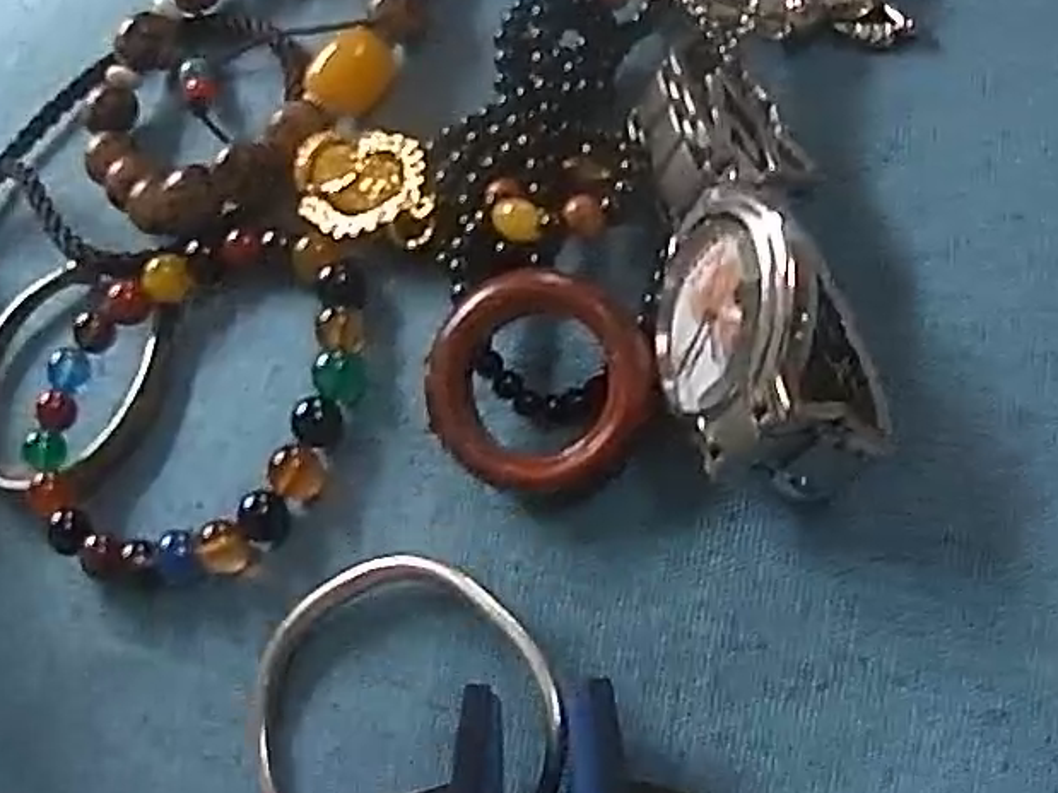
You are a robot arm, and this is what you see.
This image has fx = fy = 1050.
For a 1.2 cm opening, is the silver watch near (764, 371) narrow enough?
Nope

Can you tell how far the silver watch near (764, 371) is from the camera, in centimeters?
11.3 cm

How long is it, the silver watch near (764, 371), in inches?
1.6 in

